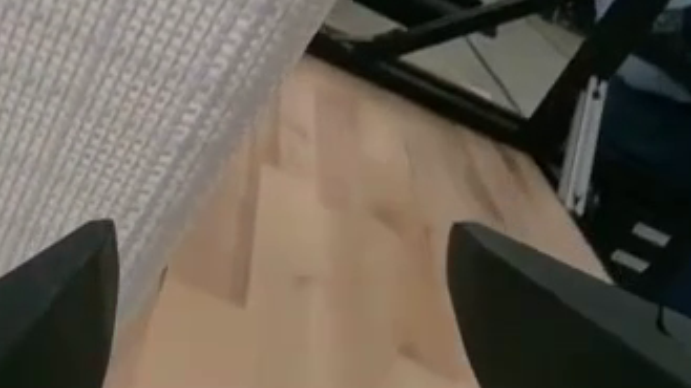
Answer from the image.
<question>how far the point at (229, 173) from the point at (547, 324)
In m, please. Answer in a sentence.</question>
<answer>The direct distance between the point at (229, 173) and the point at (547, 324) works out to 0.285 metres.</answer>
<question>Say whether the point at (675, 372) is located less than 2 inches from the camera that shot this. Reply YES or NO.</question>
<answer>NO</answer>
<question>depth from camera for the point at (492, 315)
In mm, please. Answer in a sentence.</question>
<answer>The camera sees the point at (492, 315) at a depth of 98 millimetres.</answer>
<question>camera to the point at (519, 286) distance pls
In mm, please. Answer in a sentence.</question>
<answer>From the lens, the point at (519, 286) is about 91 millimetres away.</answer>
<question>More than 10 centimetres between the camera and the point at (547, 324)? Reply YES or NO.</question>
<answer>NO</answer>
